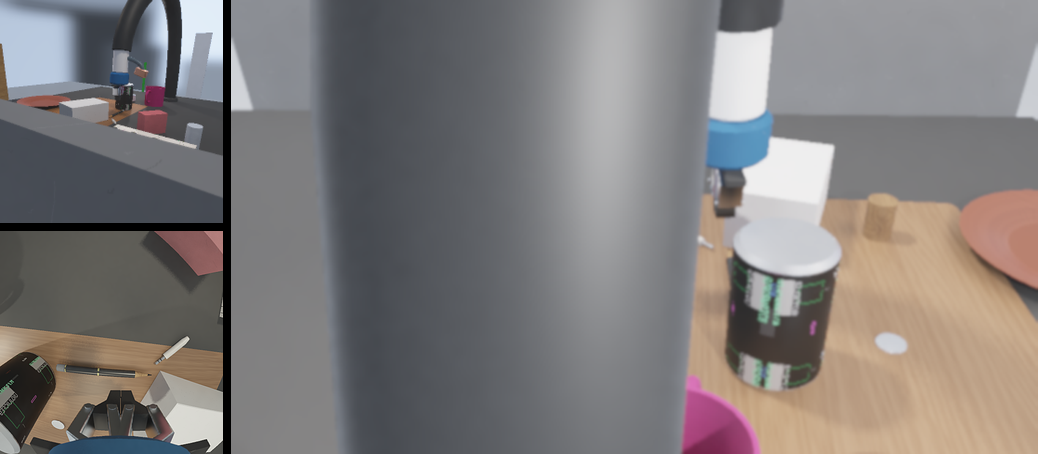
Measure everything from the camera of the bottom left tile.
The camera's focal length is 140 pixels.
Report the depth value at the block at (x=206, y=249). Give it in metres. The block at (x=206, y=249) sits about 0.083 m away.
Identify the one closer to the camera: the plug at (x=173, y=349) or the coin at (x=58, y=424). The plug is in front.
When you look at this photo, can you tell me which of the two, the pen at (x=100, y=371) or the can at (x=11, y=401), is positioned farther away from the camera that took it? The pen is deeper.
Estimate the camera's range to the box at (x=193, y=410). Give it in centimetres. 11.1 cm or so.
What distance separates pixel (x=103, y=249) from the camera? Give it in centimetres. About 13.0 cm.
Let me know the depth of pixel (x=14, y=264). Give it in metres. Around 0.135 m.
